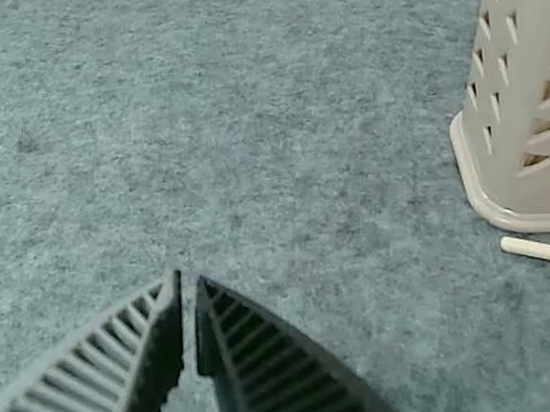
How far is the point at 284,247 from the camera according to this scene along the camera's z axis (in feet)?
0.80

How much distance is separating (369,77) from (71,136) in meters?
0.15

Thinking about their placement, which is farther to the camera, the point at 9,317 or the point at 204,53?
the point at 204,53

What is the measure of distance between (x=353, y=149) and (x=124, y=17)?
17.0 cm

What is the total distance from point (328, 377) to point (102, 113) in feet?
0.78

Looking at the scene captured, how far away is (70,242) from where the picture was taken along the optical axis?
254 mm

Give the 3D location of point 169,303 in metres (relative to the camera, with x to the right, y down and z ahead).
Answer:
(-0.019, 0.018, 0.116)

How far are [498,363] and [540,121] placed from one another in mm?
81

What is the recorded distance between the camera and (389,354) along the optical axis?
21.1 cm

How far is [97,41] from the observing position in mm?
348

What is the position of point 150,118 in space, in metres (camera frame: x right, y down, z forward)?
(-0.059, -0.042, 0.300)

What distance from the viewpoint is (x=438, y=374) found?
0.667 feet

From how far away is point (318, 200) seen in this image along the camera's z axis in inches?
10.17

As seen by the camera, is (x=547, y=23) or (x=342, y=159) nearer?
(x=547, y=23)

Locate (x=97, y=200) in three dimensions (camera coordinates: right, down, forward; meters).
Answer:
(-0.075, -0.002, 0.268)

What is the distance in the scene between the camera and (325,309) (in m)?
0.23

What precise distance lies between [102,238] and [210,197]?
0.05 metres

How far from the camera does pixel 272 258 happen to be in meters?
0.24

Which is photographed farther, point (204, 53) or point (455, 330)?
point (204, 53)

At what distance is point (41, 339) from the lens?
22.6 centimetres

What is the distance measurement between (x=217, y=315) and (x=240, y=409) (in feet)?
0.09
